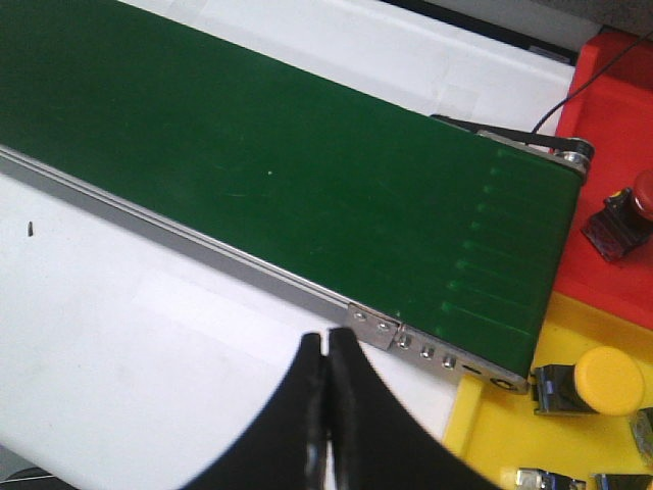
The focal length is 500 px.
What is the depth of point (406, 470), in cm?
6.4
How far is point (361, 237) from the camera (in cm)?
32.1
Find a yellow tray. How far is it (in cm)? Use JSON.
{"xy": [495, 431], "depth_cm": 33.8}
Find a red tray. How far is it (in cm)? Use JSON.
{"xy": [610, 114], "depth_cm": 44.4}
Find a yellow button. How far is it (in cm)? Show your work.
Location: (608, 380)
Edge pixels: (609, 347), (609, 414)
Span in pixels = 414 - 347 = 67 px
Actual span ≈ 3.6 cm
Depth = focal length * actual span / span in pixels = 500 * 3.6 / 67 = 26.9 cm
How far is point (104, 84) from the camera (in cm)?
37.0
